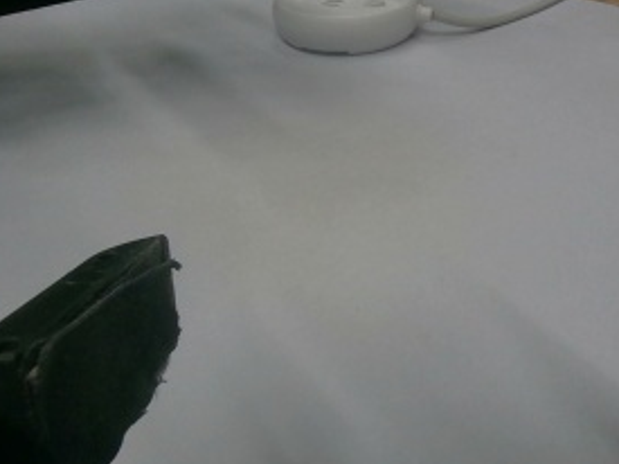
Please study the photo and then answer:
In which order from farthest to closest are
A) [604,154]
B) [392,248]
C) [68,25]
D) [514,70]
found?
[68,25] → [514,70] → [604,154] → [392,248]

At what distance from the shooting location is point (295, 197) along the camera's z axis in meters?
0.247

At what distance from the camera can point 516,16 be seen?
0.389 metres

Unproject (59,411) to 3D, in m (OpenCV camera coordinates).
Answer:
(-0.032, 0.023, 0.066)

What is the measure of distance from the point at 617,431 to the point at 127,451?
15.4 centimetres

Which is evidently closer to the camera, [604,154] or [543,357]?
[543,357]

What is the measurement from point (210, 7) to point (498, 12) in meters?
0.263

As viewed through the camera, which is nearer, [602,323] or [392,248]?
[602,323]

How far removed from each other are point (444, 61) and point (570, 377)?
25.2 centimetres

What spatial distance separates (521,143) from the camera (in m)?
0.260

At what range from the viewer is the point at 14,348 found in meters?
0.065

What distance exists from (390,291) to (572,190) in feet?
0.362

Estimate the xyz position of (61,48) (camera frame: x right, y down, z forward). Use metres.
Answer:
(-0.203, -0.152, 0.425)

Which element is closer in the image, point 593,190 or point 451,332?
point 451,332

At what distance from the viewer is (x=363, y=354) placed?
17.6 centimetres

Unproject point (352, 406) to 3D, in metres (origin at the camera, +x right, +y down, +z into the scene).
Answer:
(0.015, 0.058, 0.162)

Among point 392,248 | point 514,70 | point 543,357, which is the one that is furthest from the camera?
point 514,70

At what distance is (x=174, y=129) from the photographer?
0.307 meters

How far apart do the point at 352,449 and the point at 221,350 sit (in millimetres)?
61

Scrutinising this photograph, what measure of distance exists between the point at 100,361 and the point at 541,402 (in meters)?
0.138

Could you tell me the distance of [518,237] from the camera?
20.8cm

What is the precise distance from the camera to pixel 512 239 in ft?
0.682

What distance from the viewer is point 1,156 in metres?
0.305
